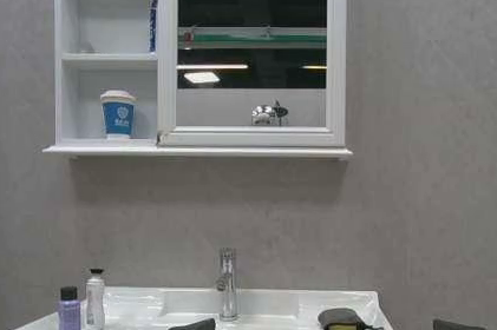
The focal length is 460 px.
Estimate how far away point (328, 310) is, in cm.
119.6
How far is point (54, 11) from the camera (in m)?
1.196
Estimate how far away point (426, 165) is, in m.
1.288
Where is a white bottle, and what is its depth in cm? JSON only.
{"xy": [93, 289], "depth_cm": 110.3}
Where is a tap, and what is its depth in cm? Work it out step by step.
Position in the image: (228, 281)
Endpoints: (225, 248), (228, 321)
Apparent size = sqrt((228 - 225)^2 + (321 - 248)^2) = 73 px
Actual size: about 19.9 cm
Distance from the camera = focal length * actual size / apparent size = 460 * 19.9 / 73 = 125.4 cm
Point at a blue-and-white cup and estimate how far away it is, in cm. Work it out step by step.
Position in the image: (117, 101)
Endpoints: (118, 90), (118, 138)
Apparent size = 138 - 90 = 48 px
Actual size: about 12.5 cm
Distance from the camera = focal length * actual size / apparent size = 460 * 12.5 / 48 = 119.8 cm
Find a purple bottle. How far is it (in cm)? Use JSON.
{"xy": [70, 322], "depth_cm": 100.1}
